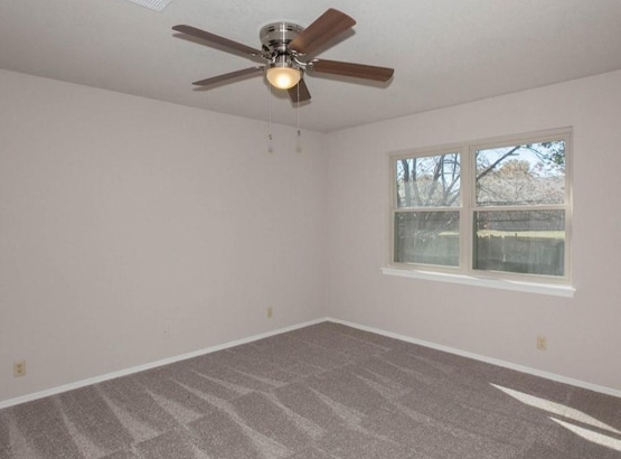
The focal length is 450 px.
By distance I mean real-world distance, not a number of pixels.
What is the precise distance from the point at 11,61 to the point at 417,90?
322 cm

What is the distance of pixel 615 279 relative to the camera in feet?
11.9

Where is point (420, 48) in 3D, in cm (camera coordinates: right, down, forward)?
(75, -124, 308)

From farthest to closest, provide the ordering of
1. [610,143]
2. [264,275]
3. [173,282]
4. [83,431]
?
[264,275], [173,282], [610,143], [83,431]

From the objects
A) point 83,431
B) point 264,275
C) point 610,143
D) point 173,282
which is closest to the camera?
point 83,431

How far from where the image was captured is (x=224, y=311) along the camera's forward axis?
4.78m

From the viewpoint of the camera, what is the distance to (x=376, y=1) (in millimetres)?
2452

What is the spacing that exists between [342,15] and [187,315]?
11.1ft

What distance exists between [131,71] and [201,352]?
274 cm

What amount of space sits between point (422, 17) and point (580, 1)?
0.83 meters

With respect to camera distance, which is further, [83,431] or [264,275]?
[264,275]

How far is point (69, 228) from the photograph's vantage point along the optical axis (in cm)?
370

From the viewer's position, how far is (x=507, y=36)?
2.90 meters

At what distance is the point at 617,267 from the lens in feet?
11.9

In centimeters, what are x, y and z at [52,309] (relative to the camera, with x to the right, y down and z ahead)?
(-211, 65, 361)

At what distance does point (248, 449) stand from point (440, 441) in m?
1.24

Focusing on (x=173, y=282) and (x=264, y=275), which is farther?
(x=264, y=275)

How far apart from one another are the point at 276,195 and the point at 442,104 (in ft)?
6.79

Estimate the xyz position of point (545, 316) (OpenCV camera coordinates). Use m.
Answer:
(2.06, 0.76, 3.99)

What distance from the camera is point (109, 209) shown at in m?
3.92

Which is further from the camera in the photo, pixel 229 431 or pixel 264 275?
pixel 264 275

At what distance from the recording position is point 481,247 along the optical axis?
14.8 ft

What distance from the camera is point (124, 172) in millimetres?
4012
